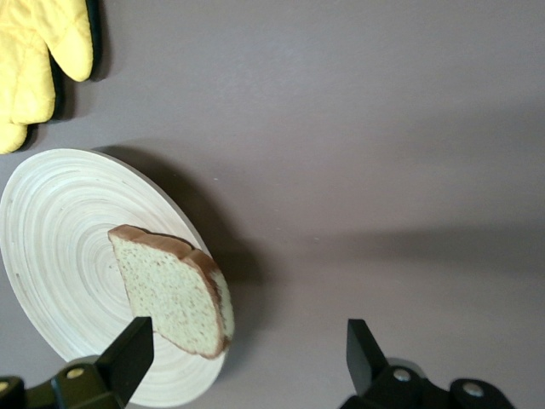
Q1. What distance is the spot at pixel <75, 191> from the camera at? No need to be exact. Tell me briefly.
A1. Roughly 0.34 m from the viewpoint.

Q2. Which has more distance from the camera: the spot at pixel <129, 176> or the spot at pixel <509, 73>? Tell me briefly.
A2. The spot at pixel <129, 176>.

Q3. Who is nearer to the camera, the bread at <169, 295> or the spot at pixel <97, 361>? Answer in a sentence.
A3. It looks like the spot at pixel <97, 361> is nearer.

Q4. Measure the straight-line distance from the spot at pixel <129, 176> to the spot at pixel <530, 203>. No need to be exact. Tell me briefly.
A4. Approximately 0.30 m.

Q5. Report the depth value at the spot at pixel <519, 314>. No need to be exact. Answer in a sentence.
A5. It's roughly 0.24 m from the lens.

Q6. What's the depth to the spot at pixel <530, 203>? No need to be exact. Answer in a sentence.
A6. It's about 0.22 m away.

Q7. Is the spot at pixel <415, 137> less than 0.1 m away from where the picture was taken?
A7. Nope

